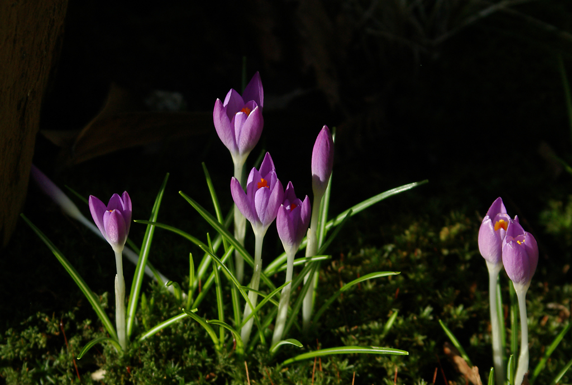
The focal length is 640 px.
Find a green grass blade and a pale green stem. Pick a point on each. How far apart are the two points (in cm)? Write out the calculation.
Green grass blade: pixel (143, 262), depth: about 33.7 cm
Pale green stem: pixel (311, 253), depth: about 31.8 cm
Difference in the image plane: about 8.7 cm
Depth difference = 33.7 - 31.8 = 1.9 cm
Straight-line distance = sqrt(difference in the image plane^2 + depth difference^2) = sqrt(8.7^2 + 1.9^2) = 8.9 cm
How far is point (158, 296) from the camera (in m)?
0.365
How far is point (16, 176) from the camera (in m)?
0.369
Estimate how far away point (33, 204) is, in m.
0.410
